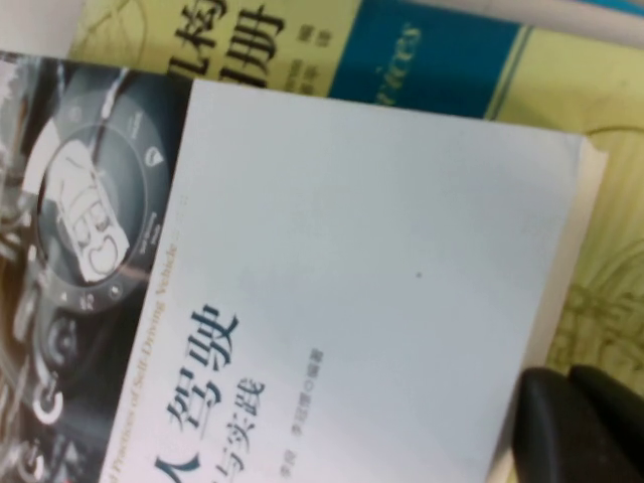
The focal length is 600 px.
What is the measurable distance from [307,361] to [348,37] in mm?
82

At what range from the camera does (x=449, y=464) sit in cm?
11.1

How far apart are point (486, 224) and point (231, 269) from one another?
57 mm

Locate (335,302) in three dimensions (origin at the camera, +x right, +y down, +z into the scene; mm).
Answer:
(5, 11, 124)

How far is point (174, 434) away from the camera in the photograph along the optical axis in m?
0.141

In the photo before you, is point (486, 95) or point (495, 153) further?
point (486, 95)

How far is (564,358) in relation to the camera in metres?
0.128

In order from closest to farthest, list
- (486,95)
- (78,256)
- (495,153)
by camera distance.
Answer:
(495,153), (486,95), (78,256)

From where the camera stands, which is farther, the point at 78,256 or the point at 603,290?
the point at 78,256

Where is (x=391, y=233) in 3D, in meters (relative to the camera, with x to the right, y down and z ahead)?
(0.016, -0.003, 0.120)

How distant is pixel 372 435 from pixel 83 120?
11.6 cm

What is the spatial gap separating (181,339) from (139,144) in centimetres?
5.3

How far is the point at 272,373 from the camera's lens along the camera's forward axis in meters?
0.129

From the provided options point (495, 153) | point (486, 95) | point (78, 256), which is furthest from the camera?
point (78, 256)

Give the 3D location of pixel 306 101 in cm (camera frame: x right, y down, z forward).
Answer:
(-0.2, -3.2, 13.2)

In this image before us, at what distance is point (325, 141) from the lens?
5.06 inches

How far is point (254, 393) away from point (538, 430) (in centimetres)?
5.9

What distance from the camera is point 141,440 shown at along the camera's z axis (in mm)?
146

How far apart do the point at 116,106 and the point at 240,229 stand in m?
0.056

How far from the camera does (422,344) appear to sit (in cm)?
11.5

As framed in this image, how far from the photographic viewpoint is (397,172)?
0.120m

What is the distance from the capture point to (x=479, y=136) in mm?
114

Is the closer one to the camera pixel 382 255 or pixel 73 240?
pixel 382 255
